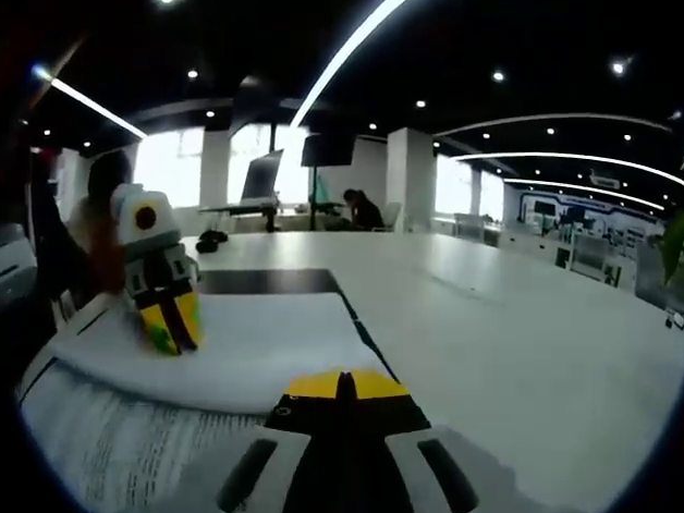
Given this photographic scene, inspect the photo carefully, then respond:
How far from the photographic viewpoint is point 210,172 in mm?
3865

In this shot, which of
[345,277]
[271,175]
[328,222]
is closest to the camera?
[345,277]

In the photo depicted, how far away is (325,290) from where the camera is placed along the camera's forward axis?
30.1 centimetres

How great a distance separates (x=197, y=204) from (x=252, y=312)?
4.735 m

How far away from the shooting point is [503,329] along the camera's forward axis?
0.643 ft

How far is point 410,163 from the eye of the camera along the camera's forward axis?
4.201m

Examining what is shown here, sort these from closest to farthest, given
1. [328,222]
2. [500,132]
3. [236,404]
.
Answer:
[236,404] < [328,222] < [500,132]

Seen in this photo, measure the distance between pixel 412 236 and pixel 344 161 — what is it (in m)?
1.334

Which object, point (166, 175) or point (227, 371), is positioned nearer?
point (227, 371)

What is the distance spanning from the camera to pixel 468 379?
0.430 ft

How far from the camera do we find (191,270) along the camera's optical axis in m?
0.195

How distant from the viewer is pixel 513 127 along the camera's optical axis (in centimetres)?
297.3

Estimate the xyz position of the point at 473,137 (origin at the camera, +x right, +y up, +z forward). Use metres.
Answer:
(2.888, 2.670, 4.033)

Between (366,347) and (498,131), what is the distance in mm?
5157

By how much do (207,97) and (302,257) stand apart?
4.185 metres

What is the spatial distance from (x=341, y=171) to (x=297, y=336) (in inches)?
189.88

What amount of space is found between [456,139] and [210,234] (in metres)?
5.493

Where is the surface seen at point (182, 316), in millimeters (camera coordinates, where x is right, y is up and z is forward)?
(-127, -46, 147)

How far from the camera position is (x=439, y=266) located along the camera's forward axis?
0.461m

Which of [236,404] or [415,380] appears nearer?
[236,404]

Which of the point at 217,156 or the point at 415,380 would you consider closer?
the point at 415,380

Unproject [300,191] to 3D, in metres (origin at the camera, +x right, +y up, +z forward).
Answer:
(-0.821, 1.283, 4.355)

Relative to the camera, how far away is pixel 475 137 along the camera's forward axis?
3.999m
